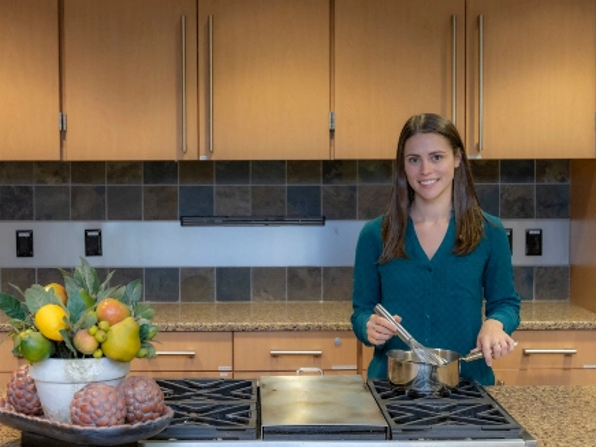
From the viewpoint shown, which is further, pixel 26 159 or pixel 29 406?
pixel 26 159

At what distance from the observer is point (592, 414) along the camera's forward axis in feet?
6.73

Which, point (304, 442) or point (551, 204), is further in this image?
point (551, 204)

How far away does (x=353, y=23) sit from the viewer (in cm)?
368

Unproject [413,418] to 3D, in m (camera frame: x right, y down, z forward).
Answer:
(0.23, 0.38, 1.94)

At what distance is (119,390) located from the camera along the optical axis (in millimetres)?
1726

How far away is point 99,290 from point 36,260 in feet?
7.62

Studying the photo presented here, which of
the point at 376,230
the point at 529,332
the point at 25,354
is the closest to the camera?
the point at 25,354

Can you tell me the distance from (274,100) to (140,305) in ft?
6.48

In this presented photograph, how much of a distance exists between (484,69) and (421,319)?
1463 millimetres

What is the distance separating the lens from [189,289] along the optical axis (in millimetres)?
4061

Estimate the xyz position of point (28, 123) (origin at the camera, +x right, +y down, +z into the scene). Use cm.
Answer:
(-100, -37, 365)

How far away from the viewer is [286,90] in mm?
3678

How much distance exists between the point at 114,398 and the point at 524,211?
2749 millimetres

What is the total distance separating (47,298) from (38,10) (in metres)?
2.16

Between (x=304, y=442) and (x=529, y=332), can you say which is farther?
(x=529, y=332)

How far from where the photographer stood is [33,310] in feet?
5.75

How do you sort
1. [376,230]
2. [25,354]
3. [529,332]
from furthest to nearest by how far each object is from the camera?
[529,332]
[376,230]
[25,354]

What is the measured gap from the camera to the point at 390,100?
369cm

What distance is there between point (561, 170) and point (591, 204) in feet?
1.05

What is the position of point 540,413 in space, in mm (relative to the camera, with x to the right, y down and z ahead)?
(503, 394, 2065)

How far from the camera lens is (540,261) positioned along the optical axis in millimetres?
4129

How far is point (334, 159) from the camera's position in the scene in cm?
377
